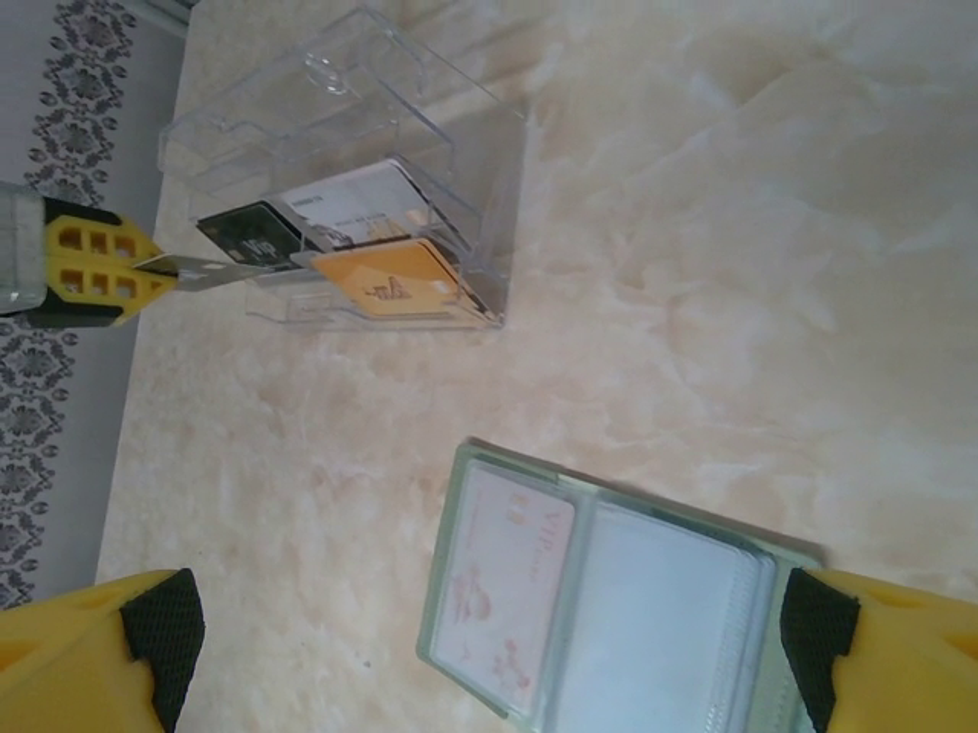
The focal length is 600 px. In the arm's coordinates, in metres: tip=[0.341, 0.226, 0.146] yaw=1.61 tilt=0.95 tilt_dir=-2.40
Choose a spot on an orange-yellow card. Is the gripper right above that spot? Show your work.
Orange-yellow card: at (399, 278)
Spot straight below the gripper: (772, 550)
Offset right in the image ~ -0.143 m
Offset up in the image ~ 0.120 m
Image right, in the arm's axes = (cos(yaw), sin(yaw)) = (cos(1.61), sin(1.61)) = (-0.039, 0.999)
Image up, in the arm's axes = (-sin(yaw), cos(yaw)) = (-0.999, -0.039)
Move = offset right * image right + offset up * image up = -0.143 * (-0.039, 0.999) + 0.120 * (-0.999, -0.039) = (-0.114, -0.148) m
Target = tip + move = (0.341, 0.226) + (-0.114, -0.148) = (0.227, 0.078) m
Distance to move = sqrt((-0.114)**2 + (-0.148)**2) = 0.187 m
Lined up (within 0.02 m)? 0.187 >= 0.02, so no
